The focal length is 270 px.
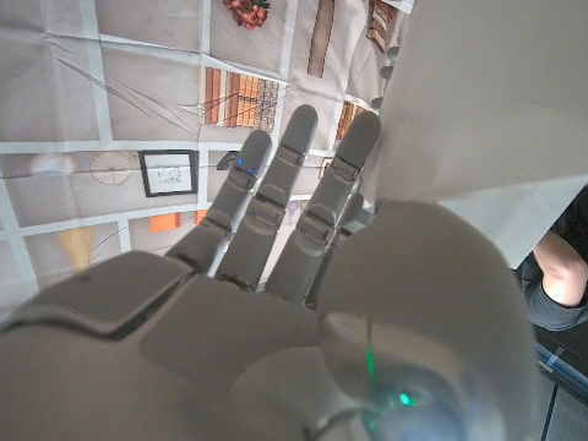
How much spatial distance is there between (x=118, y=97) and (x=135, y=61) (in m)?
0.063

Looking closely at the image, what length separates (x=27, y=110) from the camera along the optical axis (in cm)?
44.5

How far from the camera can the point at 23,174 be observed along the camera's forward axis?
475 millimetres

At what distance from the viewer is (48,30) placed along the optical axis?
41.9 centimetres

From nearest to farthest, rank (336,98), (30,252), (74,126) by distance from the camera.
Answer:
(74,126) < (30,252) < (336,98)

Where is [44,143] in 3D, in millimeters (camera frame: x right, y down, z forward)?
(-402, -113, 473)

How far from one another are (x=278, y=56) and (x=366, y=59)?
0.961 feet

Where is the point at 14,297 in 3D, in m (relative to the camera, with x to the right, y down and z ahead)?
(-0.529, 0.136, 0.548)

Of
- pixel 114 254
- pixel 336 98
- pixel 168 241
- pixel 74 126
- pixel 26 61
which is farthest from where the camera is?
pixel 336 98

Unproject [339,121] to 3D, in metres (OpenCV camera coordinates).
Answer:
(0.141, -0.270, 0.816)

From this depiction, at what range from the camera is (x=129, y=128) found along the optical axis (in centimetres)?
52.7

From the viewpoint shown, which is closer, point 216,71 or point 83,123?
point 83,123

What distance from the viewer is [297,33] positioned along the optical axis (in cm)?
62.4

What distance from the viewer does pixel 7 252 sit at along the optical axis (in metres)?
0.512

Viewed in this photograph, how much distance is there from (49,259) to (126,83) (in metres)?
0.344

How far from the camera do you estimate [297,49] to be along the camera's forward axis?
2.102 feet

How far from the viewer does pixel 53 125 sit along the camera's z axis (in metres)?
0.468

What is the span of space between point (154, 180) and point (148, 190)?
24mm

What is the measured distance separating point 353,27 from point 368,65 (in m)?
0.112

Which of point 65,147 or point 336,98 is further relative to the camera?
point 336,98

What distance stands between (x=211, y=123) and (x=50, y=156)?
0.902ft

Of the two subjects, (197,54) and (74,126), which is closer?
(74,126)

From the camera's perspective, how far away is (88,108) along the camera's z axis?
1.586ft
